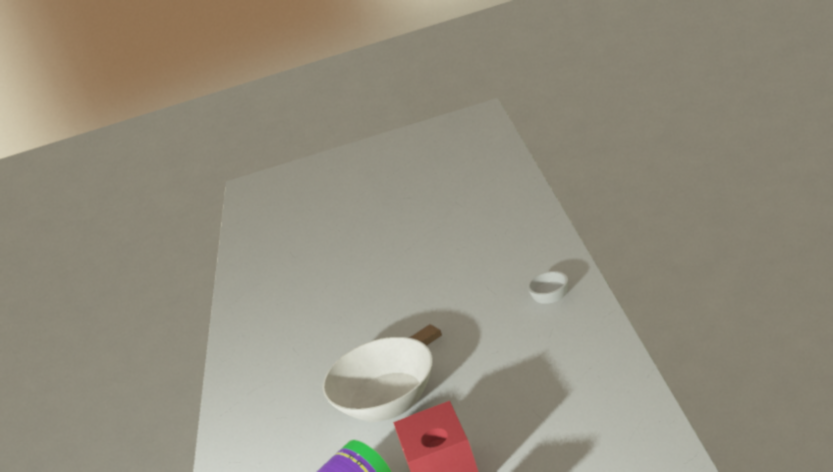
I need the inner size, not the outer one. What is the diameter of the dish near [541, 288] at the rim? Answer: about 4.8 cm
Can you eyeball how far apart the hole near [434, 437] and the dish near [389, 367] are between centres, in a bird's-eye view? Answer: about 19.1 cm
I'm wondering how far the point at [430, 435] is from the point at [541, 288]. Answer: about 35.2 cm
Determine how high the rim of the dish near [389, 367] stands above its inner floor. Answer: about 3.7 cm
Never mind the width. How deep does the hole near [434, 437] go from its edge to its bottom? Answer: about 1.5 cm
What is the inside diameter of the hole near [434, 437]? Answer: about 2.9 cm
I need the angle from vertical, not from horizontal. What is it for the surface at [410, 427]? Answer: about 90 degrees
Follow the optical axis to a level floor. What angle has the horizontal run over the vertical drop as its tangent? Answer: about 62 degrees
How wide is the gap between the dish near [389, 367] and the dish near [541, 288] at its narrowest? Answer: about 17.2 cm
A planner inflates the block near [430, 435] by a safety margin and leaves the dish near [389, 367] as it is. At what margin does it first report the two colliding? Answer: about 6.8 cm
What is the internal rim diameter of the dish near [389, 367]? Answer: about 13.5 cm
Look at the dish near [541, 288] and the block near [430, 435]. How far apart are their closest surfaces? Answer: about 26.7 cm
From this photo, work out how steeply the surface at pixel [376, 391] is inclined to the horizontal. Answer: about 0 degrees
